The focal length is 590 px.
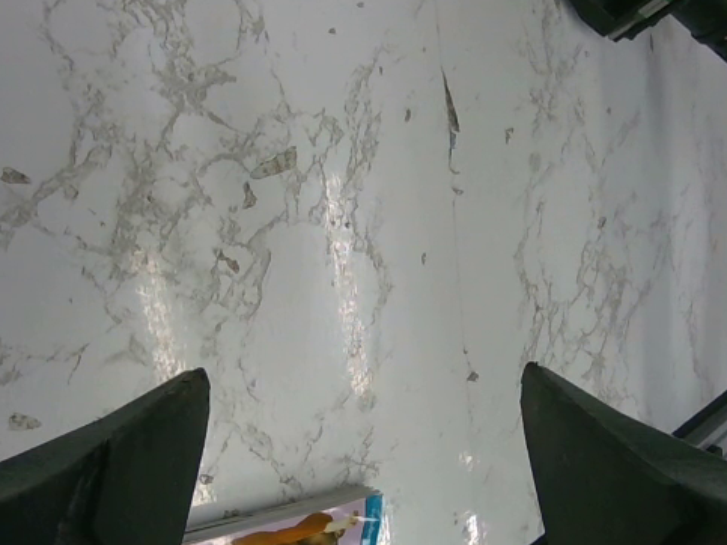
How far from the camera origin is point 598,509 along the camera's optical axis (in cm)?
9.6

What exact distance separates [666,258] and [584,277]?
0.130m

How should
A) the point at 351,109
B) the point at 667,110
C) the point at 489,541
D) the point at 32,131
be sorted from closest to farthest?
the point at 32,131 < the point at 351,109 < the point at 489,541 < the point at 667,110

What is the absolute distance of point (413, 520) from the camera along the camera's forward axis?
352mm

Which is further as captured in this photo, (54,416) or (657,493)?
(54,416)

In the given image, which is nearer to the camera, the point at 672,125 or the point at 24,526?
the point at 24,526

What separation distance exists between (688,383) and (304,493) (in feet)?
1.484

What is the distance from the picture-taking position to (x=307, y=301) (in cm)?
29.1

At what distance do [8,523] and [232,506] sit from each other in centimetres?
22.7

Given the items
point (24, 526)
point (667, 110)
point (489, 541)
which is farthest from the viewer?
point (667, 110)

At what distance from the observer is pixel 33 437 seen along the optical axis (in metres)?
0.220

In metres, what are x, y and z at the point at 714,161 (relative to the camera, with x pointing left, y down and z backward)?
(-0.335, -0.105, -0.562)

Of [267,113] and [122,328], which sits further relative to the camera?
[267,113]

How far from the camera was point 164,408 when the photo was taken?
115 millimetres

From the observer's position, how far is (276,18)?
269 mm

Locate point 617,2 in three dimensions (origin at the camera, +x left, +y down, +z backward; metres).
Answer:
(-0.160, -0.170, -0.377)

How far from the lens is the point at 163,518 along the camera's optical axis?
0.113 meters

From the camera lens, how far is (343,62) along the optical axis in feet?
0.963

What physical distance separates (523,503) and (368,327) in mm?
209

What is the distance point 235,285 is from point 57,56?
111 millimetres

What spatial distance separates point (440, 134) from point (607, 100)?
0.177 metres

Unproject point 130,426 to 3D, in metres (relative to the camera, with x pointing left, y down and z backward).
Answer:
(0.041, 0.027, -0.101)

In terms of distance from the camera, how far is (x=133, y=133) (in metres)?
0.235
